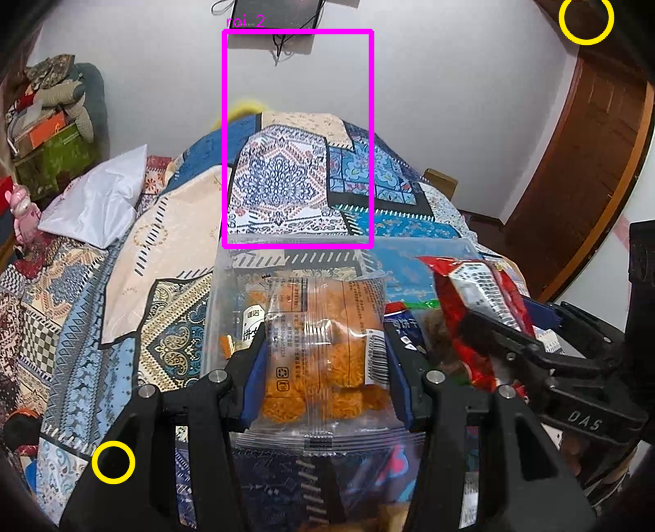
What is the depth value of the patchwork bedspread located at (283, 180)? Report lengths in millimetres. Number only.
415
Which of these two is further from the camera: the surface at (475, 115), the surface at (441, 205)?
surface at (475, 115)
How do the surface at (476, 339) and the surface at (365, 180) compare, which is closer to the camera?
surface at (476, 339)
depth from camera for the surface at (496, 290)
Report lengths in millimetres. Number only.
128
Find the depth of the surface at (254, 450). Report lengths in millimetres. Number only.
145
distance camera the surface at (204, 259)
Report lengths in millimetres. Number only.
279
